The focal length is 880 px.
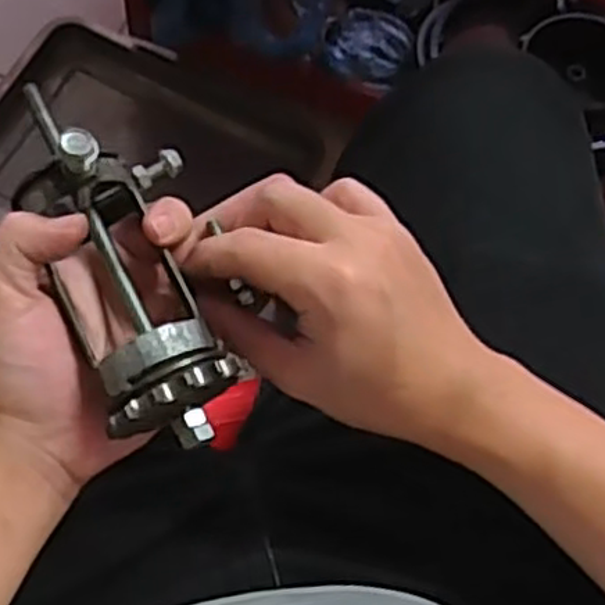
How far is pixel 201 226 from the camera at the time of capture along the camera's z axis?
1.202ft

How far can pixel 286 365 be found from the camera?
0.351m

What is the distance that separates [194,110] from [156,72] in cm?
6.9

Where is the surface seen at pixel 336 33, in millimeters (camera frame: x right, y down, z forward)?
(35, -301, 997)

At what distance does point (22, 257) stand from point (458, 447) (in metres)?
0.182

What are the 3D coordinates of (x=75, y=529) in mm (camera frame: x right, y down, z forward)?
(-105, 104, 393)

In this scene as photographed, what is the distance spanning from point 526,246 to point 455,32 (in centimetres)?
60.0

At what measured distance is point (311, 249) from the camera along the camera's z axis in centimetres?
32.9

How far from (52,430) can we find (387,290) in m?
0.139

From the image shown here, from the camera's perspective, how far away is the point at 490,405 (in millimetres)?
347

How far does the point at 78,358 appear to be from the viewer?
0.335 m

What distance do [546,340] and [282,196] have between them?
6.94 inches

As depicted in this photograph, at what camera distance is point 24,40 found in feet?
3.505

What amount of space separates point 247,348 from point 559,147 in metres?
0.253

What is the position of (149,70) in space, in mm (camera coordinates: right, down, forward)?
(-193, -289, 1084)

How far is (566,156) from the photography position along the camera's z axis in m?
0.514

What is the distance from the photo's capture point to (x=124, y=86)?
1.081m

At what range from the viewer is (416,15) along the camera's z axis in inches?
41.00
